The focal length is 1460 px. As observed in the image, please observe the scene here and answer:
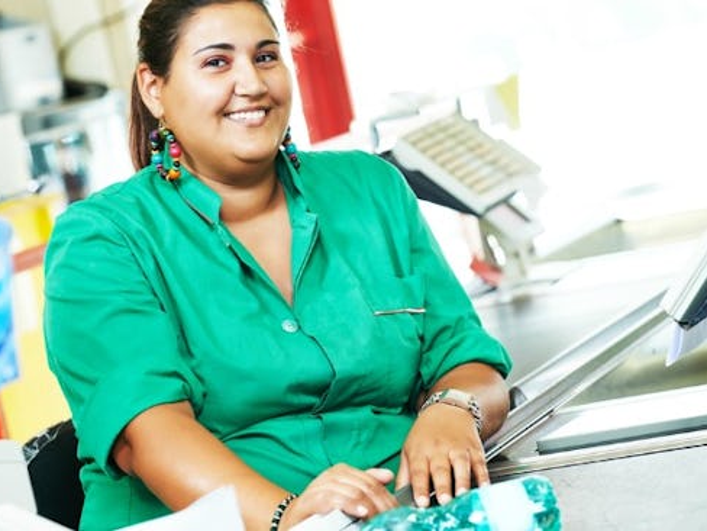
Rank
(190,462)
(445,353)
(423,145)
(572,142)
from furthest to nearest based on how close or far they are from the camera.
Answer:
1. (572,142)
2. (423,145)
3. (445,353)
4. (190,462)

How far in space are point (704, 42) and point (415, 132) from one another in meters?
2.59

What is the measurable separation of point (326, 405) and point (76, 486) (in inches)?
13.0

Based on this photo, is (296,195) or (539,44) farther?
(539,44)

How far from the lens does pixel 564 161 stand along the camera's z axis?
11.3ft

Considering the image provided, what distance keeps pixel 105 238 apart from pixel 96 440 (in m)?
0.22

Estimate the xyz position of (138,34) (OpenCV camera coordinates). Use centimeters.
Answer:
(-25, -27, 171)

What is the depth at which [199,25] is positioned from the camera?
160 centimetres

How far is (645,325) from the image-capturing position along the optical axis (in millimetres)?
1916

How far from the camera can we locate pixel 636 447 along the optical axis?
1.35 metres

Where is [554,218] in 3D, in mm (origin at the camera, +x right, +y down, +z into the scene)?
(388, -91, 2818)

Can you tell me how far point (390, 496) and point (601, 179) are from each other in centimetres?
210

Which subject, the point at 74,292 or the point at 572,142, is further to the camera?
the point at 572,142

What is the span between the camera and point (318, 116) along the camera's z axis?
4407 mm

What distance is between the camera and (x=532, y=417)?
1581 millimetres

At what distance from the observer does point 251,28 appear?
1.61m

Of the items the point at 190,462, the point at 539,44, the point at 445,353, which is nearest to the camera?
the point at 190,462

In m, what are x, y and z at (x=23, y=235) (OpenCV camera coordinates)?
(-1.25, -0.11, 5.54)

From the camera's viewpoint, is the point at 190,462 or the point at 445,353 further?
the point at 445,353

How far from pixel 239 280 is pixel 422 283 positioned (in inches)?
9.3

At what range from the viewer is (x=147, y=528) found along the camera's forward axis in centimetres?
90

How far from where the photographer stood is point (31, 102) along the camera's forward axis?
652 cm

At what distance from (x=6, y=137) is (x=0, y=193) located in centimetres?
31
